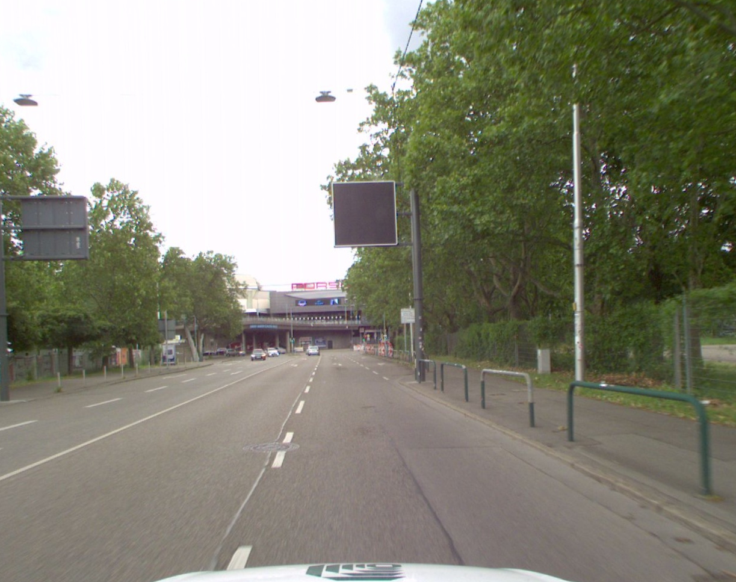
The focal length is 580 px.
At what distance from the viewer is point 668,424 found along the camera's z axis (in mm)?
9193

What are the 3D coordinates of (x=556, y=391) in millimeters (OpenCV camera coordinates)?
(4919, 2651, 15441)

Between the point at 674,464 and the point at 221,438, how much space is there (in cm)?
675

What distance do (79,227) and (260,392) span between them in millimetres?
9702

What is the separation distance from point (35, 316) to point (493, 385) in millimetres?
28624

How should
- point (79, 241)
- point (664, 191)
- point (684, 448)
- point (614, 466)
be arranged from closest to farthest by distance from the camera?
point (614, 466) < point (684, 448) < point (664, 191) < point (79, 241)

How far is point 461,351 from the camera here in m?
42.9

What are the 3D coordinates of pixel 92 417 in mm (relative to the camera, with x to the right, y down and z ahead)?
(-6843, 3107, 13915)

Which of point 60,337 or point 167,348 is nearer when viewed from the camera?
point 60,337

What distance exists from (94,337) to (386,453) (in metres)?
34.7

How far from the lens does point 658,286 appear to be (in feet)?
111

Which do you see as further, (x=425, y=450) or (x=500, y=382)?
(x=500, y=382)

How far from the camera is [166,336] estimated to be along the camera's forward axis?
164ft

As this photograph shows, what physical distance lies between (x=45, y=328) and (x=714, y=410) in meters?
34.5

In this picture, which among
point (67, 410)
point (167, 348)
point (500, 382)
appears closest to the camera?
point (67, 410)

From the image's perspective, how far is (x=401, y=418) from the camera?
12.0 metres

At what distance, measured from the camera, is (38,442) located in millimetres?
10167

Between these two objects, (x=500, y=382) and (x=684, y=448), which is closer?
(x=684, y=448)

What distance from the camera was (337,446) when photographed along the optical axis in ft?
28.5

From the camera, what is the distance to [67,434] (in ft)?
36.5

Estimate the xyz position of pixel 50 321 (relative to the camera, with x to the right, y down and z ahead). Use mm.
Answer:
(-19065, 1797, 34081)

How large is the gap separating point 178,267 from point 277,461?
7220 centimetres

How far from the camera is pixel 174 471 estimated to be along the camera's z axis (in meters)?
7.06
